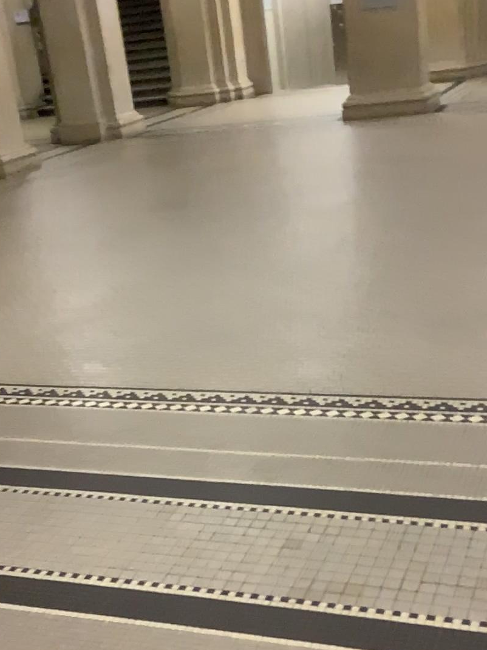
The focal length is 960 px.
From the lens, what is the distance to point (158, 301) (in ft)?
16.2

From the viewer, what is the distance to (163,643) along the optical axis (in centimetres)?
224

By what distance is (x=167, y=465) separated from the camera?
3.19 meters

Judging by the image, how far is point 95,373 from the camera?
13.4 feet

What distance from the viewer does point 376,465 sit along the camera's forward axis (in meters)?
3.00

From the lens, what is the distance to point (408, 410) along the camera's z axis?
3362mm

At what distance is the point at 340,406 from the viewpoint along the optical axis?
3475 mm

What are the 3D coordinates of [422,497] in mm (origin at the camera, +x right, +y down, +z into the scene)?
(520, 499, 2763)

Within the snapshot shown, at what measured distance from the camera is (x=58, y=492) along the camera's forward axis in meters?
3.10

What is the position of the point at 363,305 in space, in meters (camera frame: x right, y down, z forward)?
(0.56, -0.09, 4.53)

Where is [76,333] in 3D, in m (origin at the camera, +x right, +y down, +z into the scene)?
(-0.79, 0.04, 4.60)

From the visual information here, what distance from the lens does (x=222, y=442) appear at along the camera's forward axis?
331 cm
